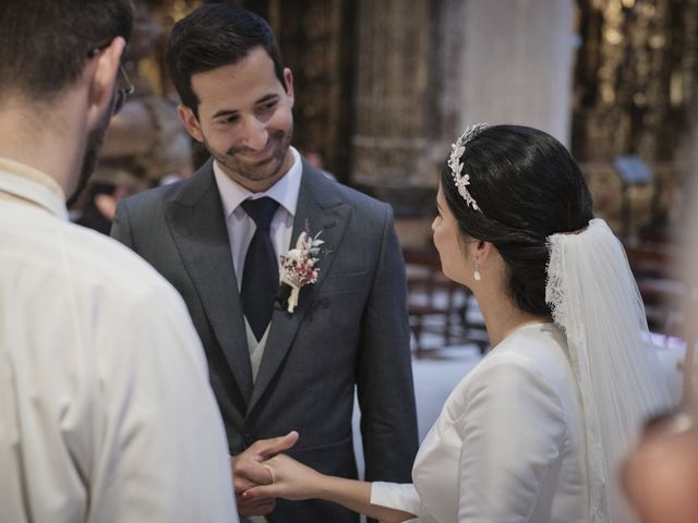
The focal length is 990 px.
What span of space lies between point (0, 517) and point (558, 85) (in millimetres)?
10284

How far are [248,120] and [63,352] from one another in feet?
4.47

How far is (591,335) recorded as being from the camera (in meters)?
2.09

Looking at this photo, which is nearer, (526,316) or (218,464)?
(218,464)

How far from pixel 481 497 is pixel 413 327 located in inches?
269

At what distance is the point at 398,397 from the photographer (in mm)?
2580

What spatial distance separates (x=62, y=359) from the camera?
1.20 metres

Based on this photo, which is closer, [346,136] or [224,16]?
[224,16]

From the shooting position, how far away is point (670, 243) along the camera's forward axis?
13430 millimetres

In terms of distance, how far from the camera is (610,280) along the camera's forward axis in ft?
7.00

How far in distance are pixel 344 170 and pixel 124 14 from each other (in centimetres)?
1297

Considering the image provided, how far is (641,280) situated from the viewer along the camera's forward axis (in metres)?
10.5

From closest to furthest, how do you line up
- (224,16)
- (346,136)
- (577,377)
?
(577,377) < (224,16) < (346,136)

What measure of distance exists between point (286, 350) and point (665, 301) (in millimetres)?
7533

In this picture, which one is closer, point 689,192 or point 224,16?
point 689,192

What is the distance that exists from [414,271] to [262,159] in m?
9.74

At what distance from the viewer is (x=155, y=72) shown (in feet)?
46.9

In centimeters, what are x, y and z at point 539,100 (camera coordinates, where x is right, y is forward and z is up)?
(209, 1093, 177)

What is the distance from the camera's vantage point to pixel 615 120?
16.2m

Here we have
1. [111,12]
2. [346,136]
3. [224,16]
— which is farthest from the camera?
[346,136]

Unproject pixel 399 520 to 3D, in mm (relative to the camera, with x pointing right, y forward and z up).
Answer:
(120, 2357, -614)

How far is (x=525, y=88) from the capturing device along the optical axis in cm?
1101

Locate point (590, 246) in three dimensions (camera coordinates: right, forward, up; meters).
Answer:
(0.51, 2.10, 0.03)
